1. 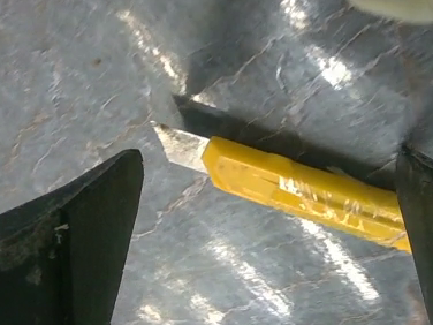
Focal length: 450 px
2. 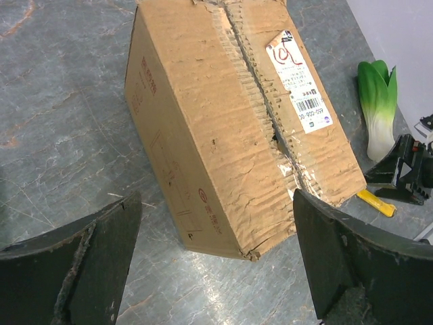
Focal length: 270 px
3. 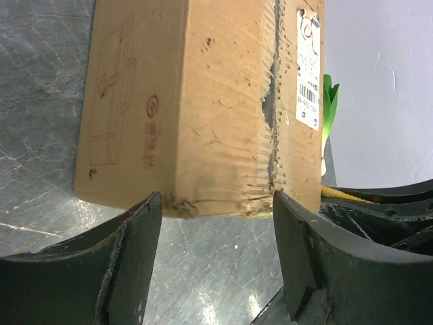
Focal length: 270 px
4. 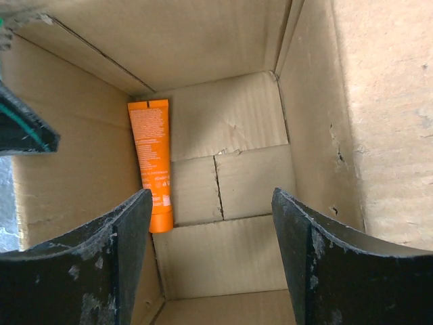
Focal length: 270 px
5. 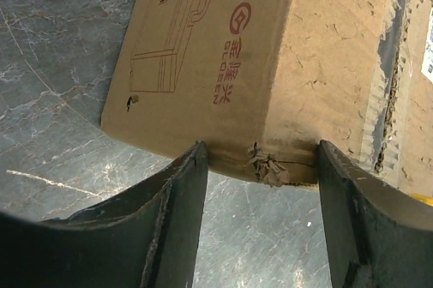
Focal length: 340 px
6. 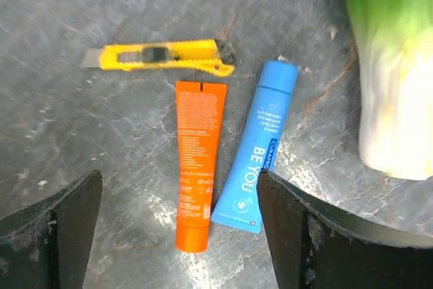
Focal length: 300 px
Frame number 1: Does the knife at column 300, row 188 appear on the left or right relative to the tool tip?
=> Right.
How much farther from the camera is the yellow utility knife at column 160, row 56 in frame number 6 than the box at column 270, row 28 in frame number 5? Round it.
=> 15 cm.
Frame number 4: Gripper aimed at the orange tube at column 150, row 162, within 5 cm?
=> No.
